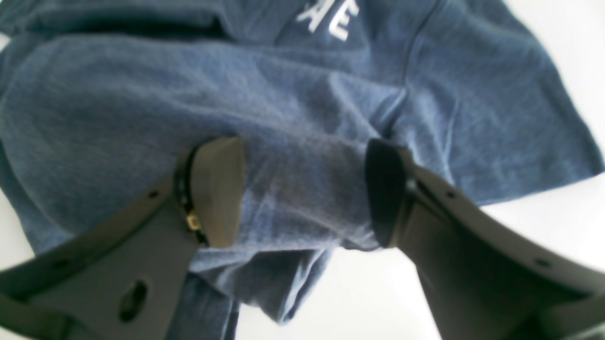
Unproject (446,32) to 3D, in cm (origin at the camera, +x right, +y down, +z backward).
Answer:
(11.2, -10.7, -20.0)

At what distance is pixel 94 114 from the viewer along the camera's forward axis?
0.11 metres

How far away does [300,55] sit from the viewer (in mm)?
187

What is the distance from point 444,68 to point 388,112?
69 millimetres

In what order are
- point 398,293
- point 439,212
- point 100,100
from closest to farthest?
point 439,212, point 100,100, point 398,293

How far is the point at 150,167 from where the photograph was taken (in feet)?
0.37

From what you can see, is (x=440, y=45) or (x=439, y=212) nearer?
(x=439, y=212)

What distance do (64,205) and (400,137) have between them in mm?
183

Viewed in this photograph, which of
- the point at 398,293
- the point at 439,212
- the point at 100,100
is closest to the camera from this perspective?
the point at 439,212

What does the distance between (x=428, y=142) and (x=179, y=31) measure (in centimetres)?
19.3

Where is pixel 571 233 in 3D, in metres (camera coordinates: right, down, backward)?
(0.180, 0.042, -0.170)

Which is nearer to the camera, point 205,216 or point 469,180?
point 205,216

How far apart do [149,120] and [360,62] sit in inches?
5.88

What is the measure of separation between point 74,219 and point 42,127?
0.147 ft

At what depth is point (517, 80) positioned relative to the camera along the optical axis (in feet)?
0.64

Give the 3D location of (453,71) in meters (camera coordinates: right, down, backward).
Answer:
(0.117, -0.077, -0.200)

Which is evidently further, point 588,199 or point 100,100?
point 588,199

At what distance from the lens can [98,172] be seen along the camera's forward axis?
112 millimetres

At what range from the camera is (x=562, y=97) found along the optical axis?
0.628 ft

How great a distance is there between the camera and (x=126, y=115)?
11.2cm

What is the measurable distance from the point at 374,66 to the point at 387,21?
0.04m

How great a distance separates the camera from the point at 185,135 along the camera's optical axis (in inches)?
4.38

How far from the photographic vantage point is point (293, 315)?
0.15m
